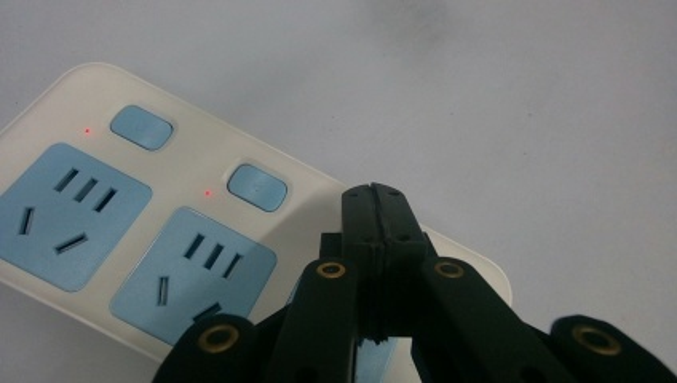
Question: Should the camera swing right or left to carry the blue button at (138, 125) away from the centre of the view?
Answer: right

Question: Seen through the back of a slide of this image, which side holds the white plastic power strip, right or left?
Answer: right

Question: Suppose the blue button at (138, 125) gets bumped leftward in the photo. Does that move it toward the centre?
Answer: no

Question: Cropping away the half of the image with the white plastic power strip, which half would be kept, right or left?
Answer: right

